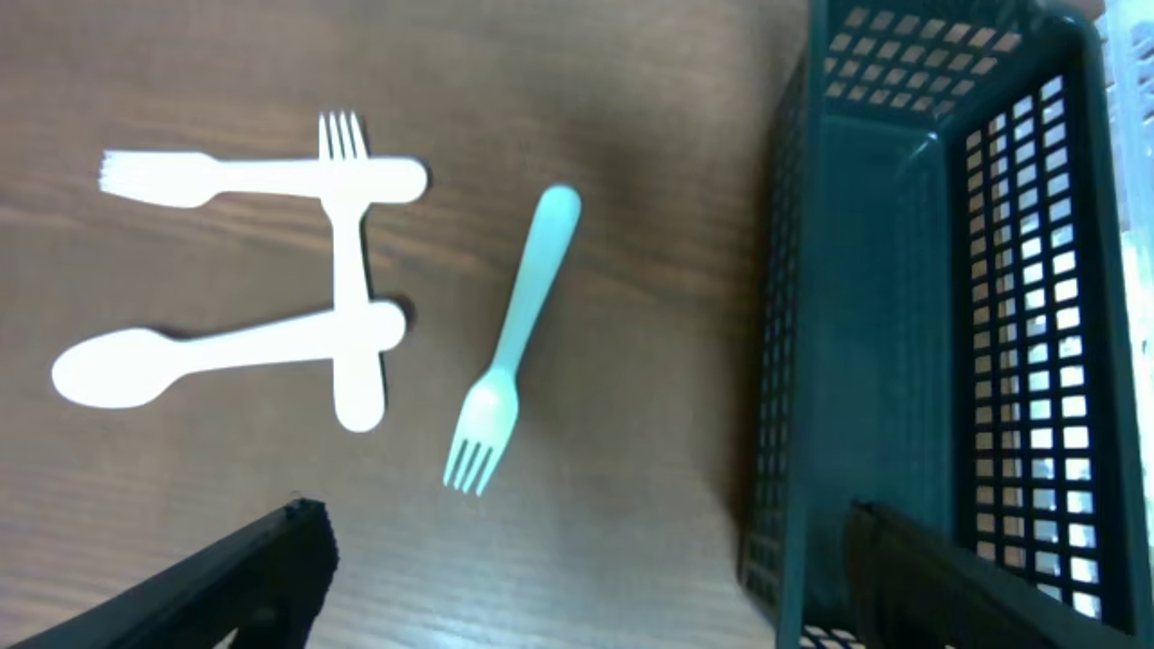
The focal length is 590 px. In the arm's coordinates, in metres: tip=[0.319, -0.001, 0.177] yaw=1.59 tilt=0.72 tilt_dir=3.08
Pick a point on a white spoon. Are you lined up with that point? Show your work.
White spoon: at (114, 372)
Going straight down, the gripper lands at: (548, 497)
Gap right in the image ≈ -0.203 m
Gap up in the image ≈ 0.054 m
Image right, in the arm's axes = (cos(yaw), sin(yaw)) = (cos(1.59), sin(1.59)) = (-0.019, 1.000)
Image up, in the arm's axes = (-sin(yaw), cos(yaw)) = (-1.000, -0.019)
Move = gap right * image right + gap up * image up = -0.203 * (-0.019, 1.000) + 0.054 * (-1.000, -0.019) = (-0.050, -0.204) m
Target = tip + move = (0.319, -0.001) + (-0.050, -0.204) = (0.269, -0.205) m
Length of the move = sqrt((-0.050)^2 + (-0.204)^2) = 0.210 m
Lined up (within 0.02 m)? 0.210 >= 0.02, so no
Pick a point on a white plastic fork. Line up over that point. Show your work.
White plastic fork: at (357, 379)
Going straight down, the gripper lands at: (548, 497)
Gap right in the image ≈ -0.091 m
Gap up in the image ≈ 0.053 m
Image right, in the arm's axes = (cos(yaw), sin(yaw)) = (cos(1.59), sin(1.59)) = (-0.019, 1.000)
Image up, in the arm's axes = (-sin(yaw), cos(yaw)) = (-1.000, -0.019)
Move = gap right * image right + gap up * image up = -0.091 * (-0.019, 1.000) + 0.053 * (-1.000, -0.019) = (-0.051, -0.092) m
Target = tip + move = (0.319, -0.001) + (-0.051, -0.092) = (0.268, -0.093) m
Length of the move = sqrt((-0.051)^2 + (-0.092)^2) = 0.105 m
Lined up to begin with (within 0.02 m)? 0.105 >= 0.02, so no
